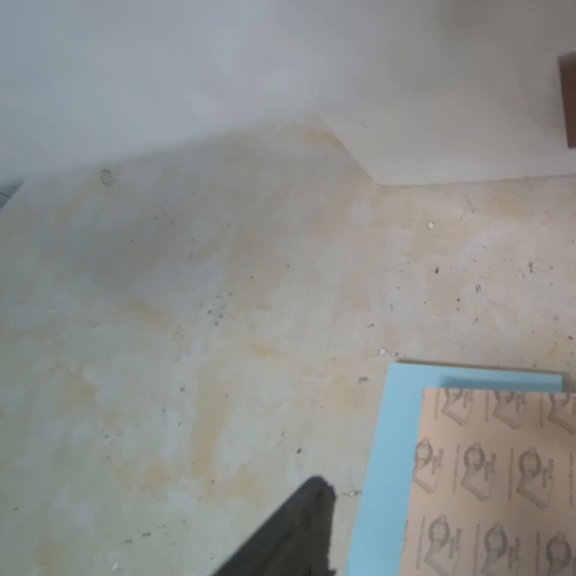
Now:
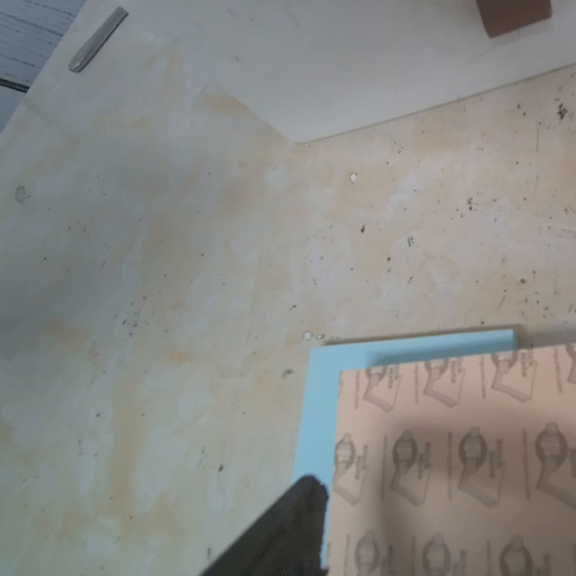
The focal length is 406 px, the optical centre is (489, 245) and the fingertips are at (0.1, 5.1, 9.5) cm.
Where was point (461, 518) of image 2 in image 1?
[518, 514]
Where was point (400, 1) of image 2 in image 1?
[505, 110]
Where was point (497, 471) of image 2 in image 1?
[548, 482]
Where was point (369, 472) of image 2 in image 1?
[444, 470]
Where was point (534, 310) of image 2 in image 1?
out of view
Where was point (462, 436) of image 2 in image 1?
[521, 452]
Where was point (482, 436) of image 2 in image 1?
[538, 455]
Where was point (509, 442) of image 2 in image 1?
[559, 462]
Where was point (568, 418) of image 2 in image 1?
out of view
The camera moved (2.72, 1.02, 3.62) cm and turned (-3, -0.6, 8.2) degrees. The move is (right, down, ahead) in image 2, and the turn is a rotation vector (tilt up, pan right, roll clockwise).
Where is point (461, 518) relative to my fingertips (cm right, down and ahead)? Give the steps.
Same point in image 1: (518, 514)
Lens distortion: small
Without the rotation = (518, 514) rotated by (3, 0.6, -8.2) degrees = (557, 478)
Shift in x = 557 − 461 = 96 px
Pixels from centre = 557 − 489 = 68 px
Depth = (focal length × move right − pixels from centre × move ahead) ÷ shift = (406 × 2.72 − 68 × 3.62) ÷ 96 = (1104.32 − 246.16) ÷ 96 = 858.16 ÷ 96 = 8.9 cm
Right of the camera ≈ -0.6 cm
Down from the camera ≈ 5.6 cm
From the fingertips = (right, down, depth) − fingertips = (-0.6, 5.6, 8.9) − (0.1, 5.1, 9.5) = (-0.7, 0.5, -0.6) cm
Would closing now pinch that exact spot? yes
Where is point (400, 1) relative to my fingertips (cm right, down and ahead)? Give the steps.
Same point in image 1: (505, 110)
Lens distortion: small
Without the rotation = (505, 110) rotated by (3, 0.6, -8.2) degrees = (488, 85)
Shift in x = 488 − 400 = 88 px
Pixels from centre = 488 − 489 = -1 px
Depth = (focal length × move right − pixels from centre × move ahead) ÷ shift = (406 × 2.72 − (-1) × 3.62) ÷ 88 = (1104.32 − (-3.62)) ÷ 88 = 1107.94 ÷ 88 = 12.6 cm
Right of the camera ≈ -2.7 cm
Down from the camera ≈ -7.1 cm
From the fingertips = (right, down, depth) − fingertips = (-2.7, -7.1, 12.6) − (0.1, 5.1, 9.5) = (-2.8, -12.2, 3.1) cm
Would closing now pinch that exact spot? no
